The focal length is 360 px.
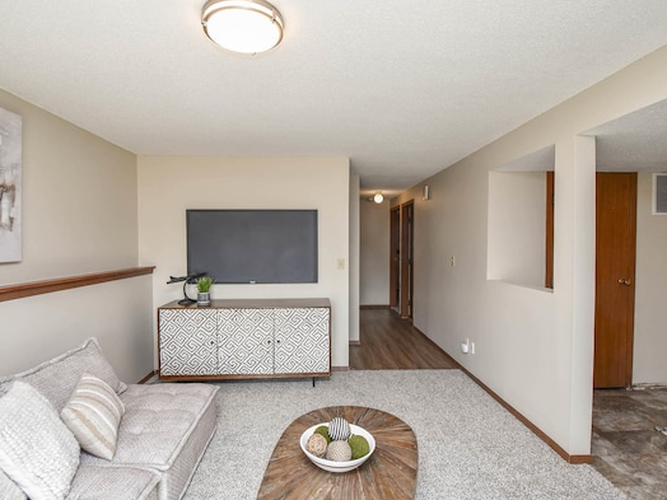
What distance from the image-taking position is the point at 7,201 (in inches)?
80.6

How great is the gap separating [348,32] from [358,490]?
1845 mm

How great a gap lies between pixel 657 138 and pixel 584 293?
1074 millimetres

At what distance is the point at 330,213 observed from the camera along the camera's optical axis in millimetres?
3788

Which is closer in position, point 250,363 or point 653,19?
point 653,19

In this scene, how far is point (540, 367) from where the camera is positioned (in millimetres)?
2529

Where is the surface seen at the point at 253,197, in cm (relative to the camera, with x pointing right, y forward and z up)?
(-84, 374, 55)

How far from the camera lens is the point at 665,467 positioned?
7.19ft

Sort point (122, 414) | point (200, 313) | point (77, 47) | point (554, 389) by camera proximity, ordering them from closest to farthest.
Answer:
point (77, 47)
point (122, 414)
point (554, 389)
point (200, 313)

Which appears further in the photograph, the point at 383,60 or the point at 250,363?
the point at 250,363

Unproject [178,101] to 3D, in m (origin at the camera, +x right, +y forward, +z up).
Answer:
(-0.98, 2.25, 0.94)

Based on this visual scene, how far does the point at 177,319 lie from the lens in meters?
3.26

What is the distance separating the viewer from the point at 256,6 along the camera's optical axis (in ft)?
4.33

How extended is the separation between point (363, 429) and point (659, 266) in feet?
11.3

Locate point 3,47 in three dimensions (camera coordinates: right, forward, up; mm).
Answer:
(-1515, 1638, 928)

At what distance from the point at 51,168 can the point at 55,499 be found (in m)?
2.06

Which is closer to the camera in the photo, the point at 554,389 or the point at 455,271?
the point at 554,389

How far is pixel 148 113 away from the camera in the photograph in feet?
8.12

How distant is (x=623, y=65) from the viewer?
181 centimetres

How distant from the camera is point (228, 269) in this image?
3694 mm

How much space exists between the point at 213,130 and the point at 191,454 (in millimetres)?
2268

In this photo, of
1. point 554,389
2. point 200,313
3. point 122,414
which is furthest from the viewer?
point 200,313

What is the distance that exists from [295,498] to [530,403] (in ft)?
6.84
